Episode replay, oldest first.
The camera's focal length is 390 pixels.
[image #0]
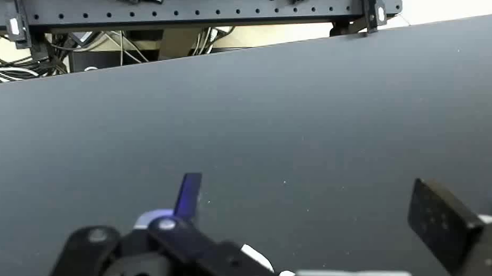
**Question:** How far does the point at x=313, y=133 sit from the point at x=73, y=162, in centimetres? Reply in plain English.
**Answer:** Close to 35.5 cm.

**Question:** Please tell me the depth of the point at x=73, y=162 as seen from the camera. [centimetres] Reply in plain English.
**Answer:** 51.8 cm, roughly.

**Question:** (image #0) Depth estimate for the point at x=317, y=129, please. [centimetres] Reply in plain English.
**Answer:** The camera is 61.5 cm from the point at x=317, y=129.

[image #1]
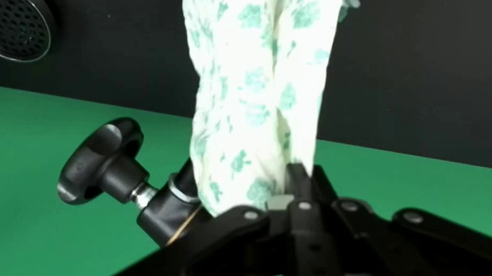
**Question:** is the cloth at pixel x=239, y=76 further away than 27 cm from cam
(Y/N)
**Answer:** N

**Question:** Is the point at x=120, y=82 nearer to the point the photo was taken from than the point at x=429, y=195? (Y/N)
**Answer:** Y

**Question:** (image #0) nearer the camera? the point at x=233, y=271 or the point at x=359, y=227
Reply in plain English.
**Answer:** The point at x=233, y=271 is nearer the lens.

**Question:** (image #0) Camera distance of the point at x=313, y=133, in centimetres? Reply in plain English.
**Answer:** Depth: 61.3 cm.

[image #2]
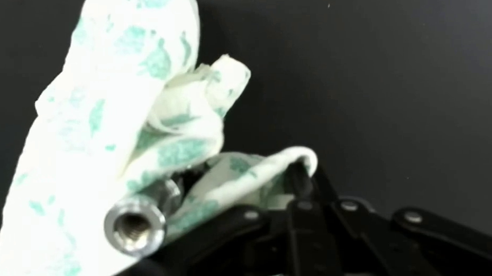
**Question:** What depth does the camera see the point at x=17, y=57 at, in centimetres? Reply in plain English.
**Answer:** It's 28.7 cm away.

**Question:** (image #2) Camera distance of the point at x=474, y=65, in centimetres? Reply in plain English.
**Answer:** It's about 25.1 cm away.

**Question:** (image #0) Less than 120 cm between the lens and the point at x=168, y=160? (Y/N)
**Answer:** Y

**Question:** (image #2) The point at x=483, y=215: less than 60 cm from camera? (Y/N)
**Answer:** Y

